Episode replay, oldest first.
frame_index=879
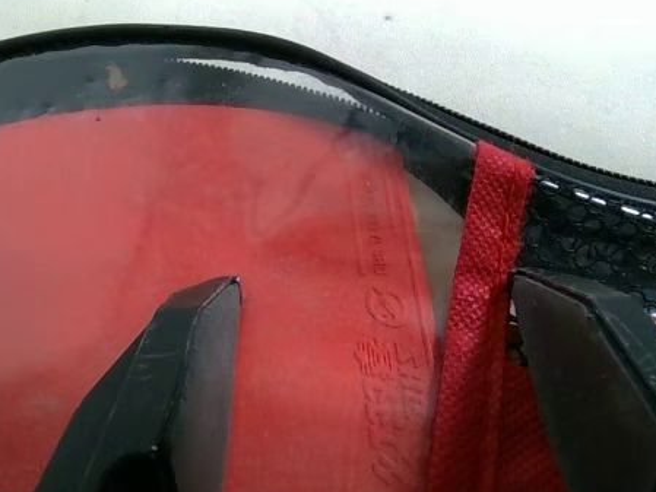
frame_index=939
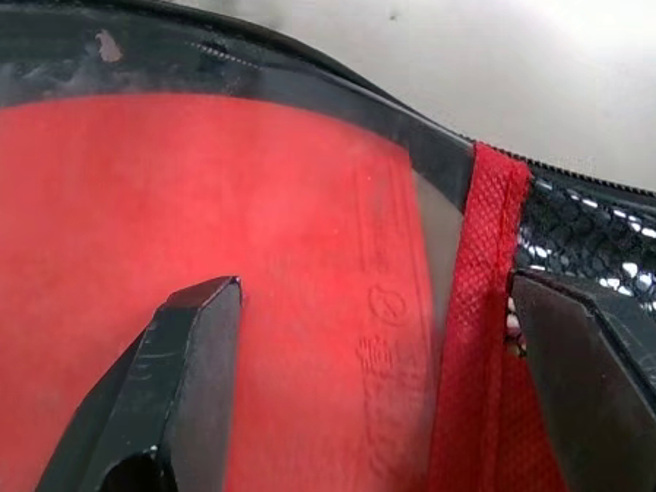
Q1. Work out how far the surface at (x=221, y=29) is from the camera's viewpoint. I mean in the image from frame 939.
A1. ~134 millimetres

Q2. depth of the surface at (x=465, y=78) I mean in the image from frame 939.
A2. ~167 millimetres

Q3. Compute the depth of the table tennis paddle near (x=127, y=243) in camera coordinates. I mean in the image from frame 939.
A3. ~112 millimetres

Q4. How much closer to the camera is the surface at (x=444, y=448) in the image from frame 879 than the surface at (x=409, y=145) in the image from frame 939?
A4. 29 millimetres

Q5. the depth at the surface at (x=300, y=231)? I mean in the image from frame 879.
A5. ~117 millimetres

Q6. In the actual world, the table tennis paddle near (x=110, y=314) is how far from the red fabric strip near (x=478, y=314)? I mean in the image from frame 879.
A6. ~69 millimetres

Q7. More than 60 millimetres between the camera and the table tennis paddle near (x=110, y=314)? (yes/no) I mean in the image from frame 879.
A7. yes

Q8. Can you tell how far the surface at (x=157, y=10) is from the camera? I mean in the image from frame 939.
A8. ~133 millimetres

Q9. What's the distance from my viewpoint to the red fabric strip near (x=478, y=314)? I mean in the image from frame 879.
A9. ~108 millimetres

